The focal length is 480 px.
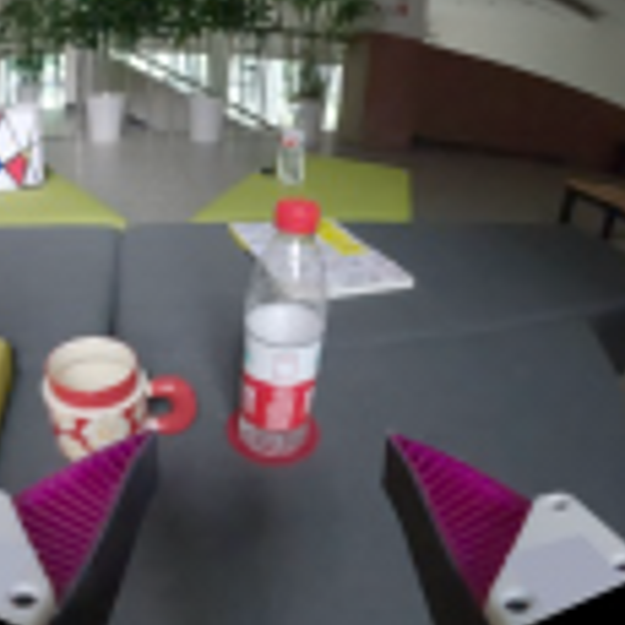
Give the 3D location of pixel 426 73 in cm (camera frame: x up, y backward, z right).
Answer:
(262.3, -473.3, 133.1)

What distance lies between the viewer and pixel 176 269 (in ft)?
2.487

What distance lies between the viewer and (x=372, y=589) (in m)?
0.312

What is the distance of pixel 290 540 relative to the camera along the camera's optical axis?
34.8cm

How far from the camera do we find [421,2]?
13.070ft

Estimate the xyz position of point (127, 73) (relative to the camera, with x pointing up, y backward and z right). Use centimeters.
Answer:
(289.6, -496.8, -223.8)

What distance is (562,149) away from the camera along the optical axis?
6038mm

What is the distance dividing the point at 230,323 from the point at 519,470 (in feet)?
1.331

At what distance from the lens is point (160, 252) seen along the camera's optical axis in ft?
2.641

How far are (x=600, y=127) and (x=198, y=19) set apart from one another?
245.00 inches

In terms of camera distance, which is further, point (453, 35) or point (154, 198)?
point (453, 35)

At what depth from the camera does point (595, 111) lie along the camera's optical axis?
230.38 inches

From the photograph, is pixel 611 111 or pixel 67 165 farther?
pixel 611 111

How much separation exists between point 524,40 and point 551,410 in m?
10.414

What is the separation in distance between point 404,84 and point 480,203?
6.213 ft

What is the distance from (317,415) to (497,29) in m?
10.885

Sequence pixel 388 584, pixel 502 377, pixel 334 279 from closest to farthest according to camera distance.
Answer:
pixel 388 584 → pixel 502 377 → pixel 334 279

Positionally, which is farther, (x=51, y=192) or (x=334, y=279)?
(x=51, y=192)

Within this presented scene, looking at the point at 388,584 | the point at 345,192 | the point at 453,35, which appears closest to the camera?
the point at 388,584

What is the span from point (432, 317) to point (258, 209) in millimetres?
546

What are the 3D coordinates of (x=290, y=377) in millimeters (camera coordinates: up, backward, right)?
(-52, -377, -17)

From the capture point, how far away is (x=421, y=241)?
3.384 feet

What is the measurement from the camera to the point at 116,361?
0.389 metres
